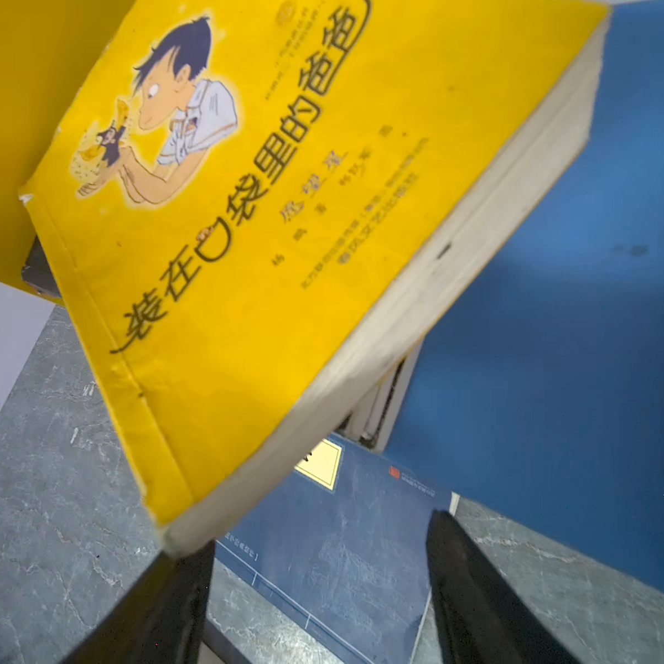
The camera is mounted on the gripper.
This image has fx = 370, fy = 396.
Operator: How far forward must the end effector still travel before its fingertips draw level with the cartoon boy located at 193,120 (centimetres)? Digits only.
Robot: 8.9
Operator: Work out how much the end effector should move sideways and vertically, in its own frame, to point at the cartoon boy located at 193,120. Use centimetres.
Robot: left by 4.6 and up by 8.9
